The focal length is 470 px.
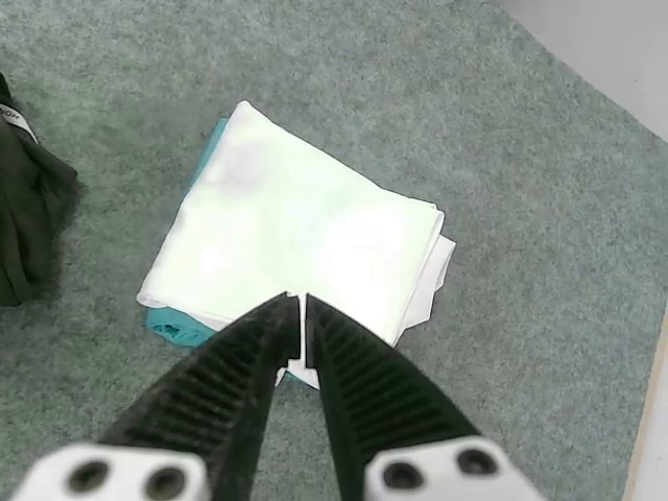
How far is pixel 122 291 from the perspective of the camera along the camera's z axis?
29.5cm

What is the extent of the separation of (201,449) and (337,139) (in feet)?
0.978

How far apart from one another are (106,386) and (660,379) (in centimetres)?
49.0

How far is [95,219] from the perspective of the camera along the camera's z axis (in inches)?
11.52

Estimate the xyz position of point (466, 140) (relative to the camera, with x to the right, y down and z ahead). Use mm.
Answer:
(114, -88, 396)

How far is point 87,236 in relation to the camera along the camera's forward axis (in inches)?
11.43

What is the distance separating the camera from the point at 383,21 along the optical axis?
375mm

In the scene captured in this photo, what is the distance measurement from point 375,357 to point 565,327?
1.236 ft

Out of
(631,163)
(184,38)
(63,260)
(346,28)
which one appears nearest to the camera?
(63,260)

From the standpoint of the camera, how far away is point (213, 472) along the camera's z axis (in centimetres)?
7.6

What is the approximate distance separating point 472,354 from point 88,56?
349 mm

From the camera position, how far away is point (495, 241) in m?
0.400

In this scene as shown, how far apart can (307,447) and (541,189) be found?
292mm

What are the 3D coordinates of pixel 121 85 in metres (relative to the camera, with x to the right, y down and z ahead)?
(-0.132, -0.102, 0.303)

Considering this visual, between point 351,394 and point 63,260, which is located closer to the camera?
point 351,394

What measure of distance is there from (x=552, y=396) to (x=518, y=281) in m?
0.105

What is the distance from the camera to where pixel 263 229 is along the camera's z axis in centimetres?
28.9

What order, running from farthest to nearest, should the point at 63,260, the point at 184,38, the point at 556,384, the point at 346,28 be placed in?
1. the point at 556,384
2. the point at 346,28
3. the point at 184,38
4. the point at 63,260

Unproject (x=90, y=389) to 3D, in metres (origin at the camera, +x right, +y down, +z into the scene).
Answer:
(-0.143, 0.086, 0.286)

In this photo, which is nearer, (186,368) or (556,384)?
(186,368)

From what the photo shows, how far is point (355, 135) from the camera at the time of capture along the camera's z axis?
0.360m

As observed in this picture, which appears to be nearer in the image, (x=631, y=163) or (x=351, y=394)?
(x=351, y=394)

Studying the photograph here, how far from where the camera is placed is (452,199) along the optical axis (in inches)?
15.26
